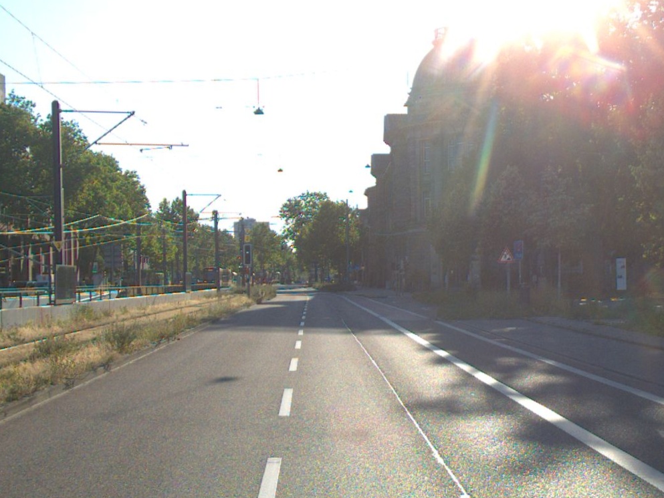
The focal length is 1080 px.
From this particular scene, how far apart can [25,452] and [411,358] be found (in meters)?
11.4

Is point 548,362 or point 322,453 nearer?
point 322,453

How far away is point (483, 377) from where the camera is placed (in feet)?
55.5

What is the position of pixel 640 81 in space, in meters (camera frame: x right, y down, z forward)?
(16.00, -8.32, 55.26)

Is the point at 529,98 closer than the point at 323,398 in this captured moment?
No

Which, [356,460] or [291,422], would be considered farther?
[291,422]

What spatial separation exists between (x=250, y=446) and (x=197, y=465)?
1.07 metres

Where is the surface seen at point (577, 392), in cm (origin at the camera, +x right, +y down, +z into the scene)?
(337, 187, 1460)

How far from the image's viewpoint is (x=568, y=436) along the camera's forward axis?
34.6ft

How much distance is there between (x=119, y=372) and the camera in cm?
1762

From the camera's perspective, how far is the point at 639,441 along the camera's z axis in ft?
33.4

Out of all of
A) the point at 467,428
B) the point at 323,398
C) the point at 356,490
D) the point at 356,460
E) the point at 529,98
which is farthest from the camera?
the point at 529,98

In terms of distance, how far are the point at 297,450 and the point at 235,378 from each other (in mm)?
7032

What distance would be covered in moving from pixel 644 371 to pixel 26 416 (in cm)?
994

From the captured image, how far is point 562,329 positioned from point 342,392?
669 inches

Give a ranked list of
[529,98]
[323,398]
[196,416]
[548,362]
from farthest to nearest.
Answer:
[529,98], [548,362], [323,398], [196,416]

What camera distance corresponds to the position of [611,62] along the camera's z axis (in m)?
55.1

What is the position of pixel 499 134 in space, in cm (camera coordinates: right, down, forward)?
(1101, -721, 7083)

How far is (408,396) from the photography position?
14.2 m

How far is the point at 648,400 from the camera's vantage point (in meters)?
13.6

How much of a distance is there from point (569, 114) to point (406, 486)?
52.8 m

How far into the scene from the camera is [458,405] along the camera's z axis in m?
13.0

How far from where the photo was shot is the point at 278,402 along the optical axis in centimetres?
1335
